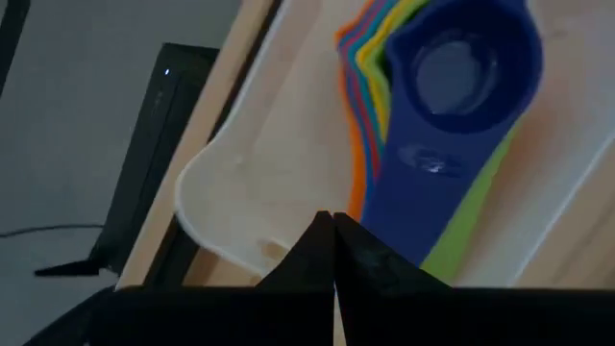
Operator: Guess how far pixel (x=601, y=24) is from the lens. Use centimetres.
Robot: about 18.0 centimetres
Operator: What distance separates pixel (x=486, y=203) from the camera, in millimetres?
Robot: about 199 millimetres
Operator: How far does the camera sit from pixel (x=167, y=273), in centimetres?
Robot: about 20.8 centimetres
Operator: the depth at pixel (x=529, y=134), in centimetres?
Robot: about 19.1 centimetres
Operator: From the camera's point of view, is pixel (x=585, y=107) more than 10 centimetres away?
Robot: yep
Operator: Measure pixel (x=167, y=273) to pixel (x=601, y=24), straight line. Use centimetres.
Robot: about 30.8 centimetres
